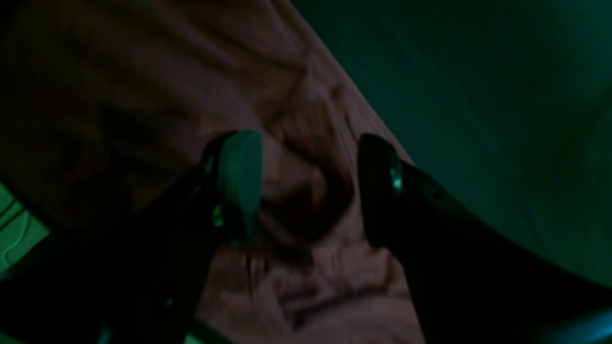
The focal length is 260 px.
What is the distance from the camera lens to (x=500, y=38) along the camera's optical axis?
0.643ft

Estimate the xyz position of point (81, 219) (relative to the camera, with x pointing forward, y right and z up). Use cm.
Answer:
(16.7, -14.4, -3.0)

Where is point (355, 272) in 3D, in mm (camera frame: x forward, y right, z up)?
(212, 39, -81)

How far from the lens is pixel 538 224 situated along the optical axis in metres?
0.242

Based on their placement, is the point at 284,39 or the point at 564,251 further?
the point at 564,251

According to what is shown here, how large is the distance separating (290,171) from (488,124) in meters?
0.164

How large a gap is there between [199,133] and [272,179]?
0.180ft

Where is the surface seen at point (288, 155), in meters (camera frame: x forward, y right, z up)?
(0.178, -0.013, 0.011)

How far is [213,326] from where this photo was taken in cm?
19.5

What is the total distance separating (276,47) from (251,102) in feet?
0.123

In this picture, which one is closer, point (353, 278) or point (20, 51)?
point (20, 51)

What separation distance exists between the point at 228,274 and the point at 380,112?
160mm

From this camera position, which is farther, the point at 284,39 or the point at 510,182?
the point at 510,182

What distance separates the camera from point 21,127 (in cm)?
14.9

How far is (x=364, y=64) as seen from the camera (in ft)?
0.595

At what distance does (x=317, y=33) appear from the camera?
0.559 ft

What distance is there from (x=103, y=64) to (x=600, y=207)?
429 millimetres

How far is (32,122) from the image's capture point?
0.149m

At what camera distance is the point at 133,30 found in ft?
0.480

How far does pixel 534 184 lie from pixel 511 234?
4.9 centimetres

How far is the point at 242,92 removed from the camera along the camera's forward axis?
16.4 cm
